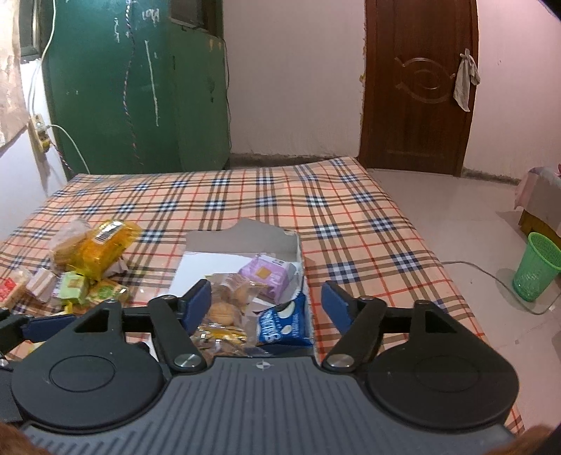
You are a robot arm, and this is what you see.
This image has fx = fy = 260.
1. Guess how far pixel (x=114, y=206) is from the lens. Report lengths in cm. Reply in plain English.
49.1 centimetres.
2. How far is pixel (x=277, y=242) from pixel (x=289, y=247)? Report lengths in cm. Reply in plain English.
Around 1.8 centimetres.
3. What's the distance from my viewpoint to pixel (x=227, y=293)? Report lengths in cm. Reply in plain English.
It's about 24.3 centimetres away.
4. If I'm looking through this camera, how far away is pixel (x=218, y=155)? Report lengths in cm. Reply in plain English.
I'd say 130.6 centimetres.
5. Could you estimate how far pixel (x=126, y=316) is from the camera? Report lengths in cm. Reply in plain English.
Roughly 7.8 centimetres from the viewpoint.
